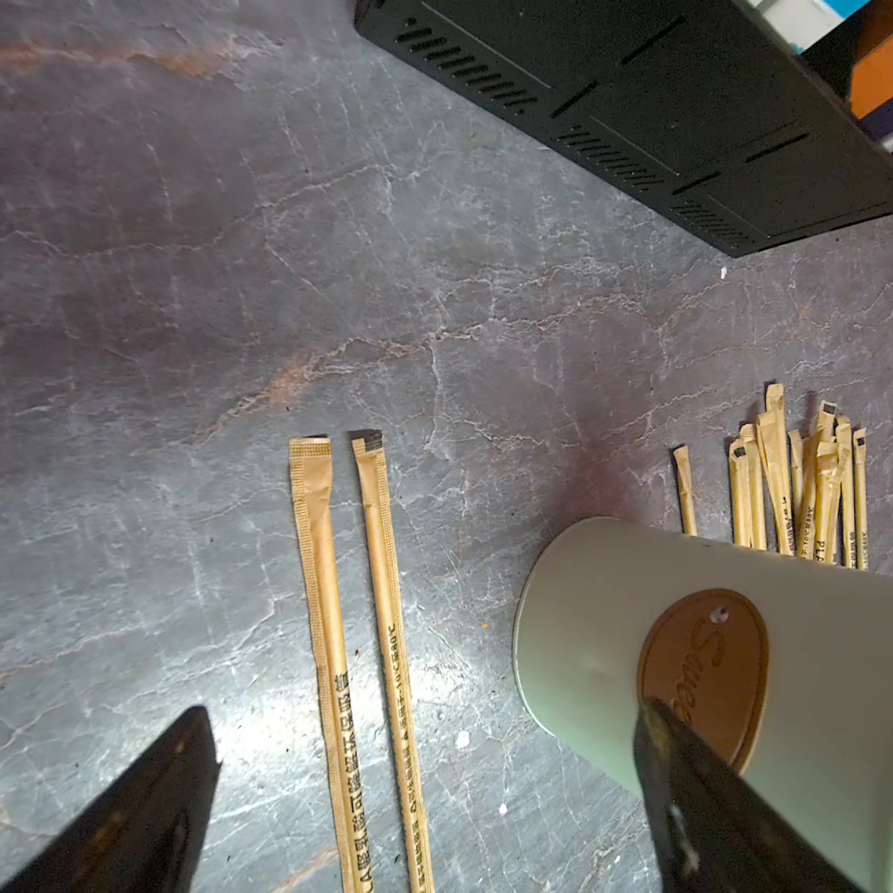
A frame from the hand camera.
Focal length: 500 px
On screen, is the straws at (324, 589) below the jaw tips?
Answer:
no
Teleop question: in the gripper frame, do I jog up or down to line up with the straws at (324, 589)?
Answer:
down
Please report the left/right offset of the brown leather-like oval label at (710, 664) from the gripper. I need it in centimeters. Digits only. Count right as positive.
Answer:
9.0
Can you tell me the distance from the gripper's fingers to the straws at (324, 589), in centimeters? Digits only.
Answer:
9.7
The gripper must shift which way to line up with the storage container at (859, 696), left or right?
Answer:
right
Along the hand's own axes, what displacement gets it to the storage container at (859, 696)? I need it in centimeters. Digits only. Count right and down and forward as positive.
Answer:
[11.3, 2.5, 2.6]
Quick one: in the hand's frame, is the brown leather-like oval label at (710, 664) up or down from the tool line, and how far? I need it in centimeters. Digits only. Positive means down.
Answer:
4.2
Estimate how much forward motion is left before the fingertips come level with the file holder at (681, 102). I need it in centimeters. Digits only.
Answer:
16.8
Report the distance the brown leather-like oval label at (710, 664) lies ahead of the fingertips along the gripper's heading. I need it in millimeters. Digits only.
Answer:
50
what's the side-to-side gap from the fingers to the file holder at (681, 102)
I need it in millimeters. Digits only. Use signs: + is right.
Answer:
101
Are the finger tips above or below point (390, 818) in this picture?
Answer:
above
